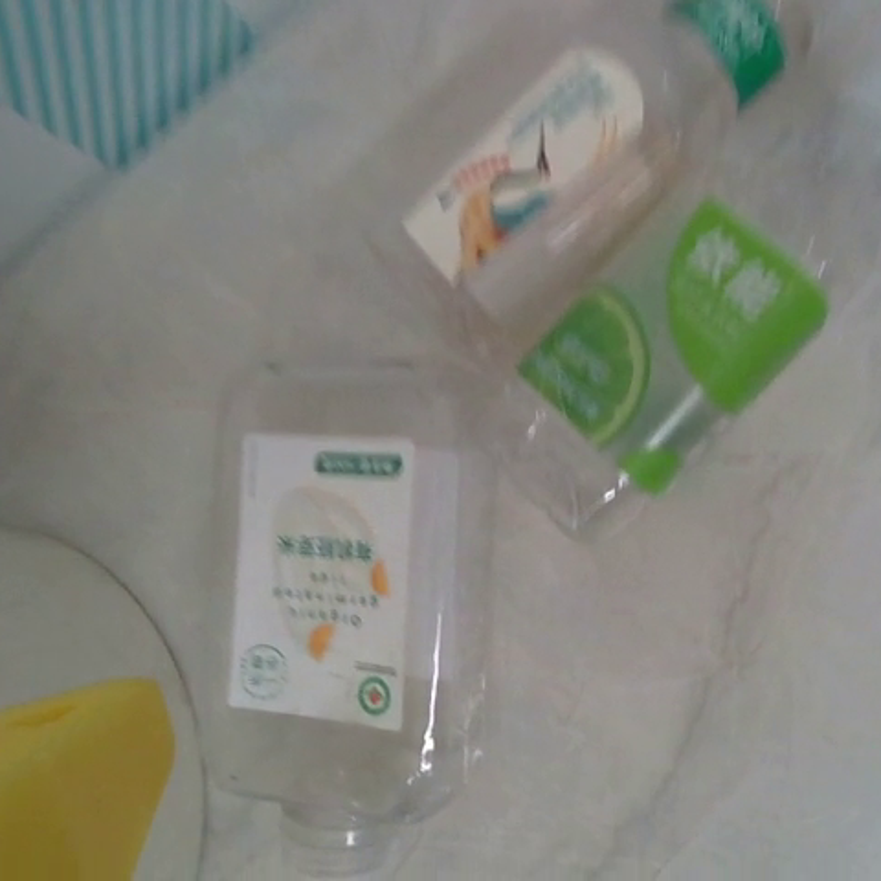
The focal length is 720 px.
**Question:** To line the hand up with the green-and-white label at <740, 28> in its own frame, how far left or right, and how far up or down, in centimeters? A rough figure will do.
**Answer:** right 6 cm; up 9 cm

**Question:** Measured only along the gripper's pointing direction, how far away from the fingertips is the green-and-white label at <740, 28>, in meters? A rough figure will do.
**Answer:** 0.17 m

